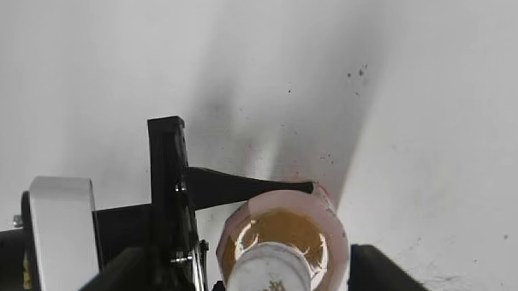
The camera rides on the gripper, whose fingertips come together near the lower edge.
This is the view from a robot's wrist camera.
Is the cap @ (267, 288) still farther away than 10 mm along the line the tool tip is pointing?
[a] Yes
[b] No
[a] Yes
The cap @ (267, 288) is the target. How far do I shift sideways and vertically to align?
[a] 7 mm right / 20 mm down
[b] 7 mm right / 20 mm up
[a] 7 mm right / 20 mm down
